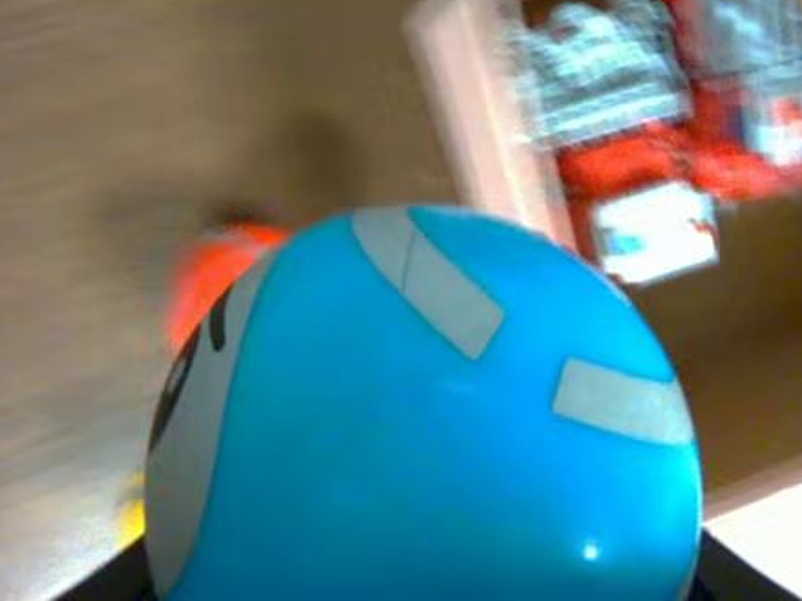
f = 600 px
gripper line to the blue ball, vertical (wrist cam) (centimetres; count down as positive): -3.3
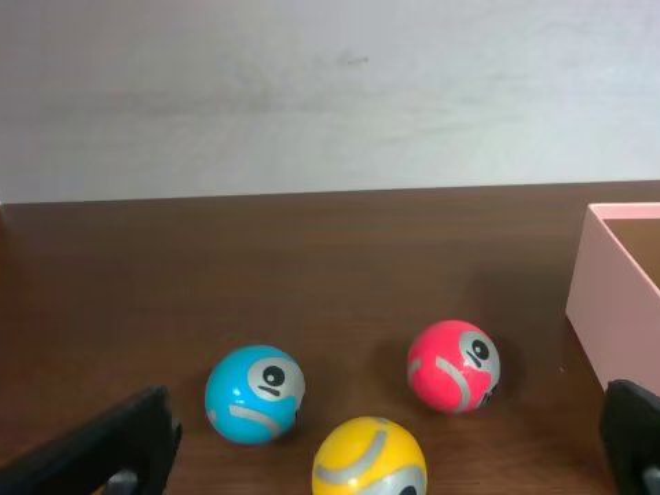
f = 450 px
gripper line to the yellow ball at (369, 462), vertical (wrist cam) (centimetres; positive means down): 10.9
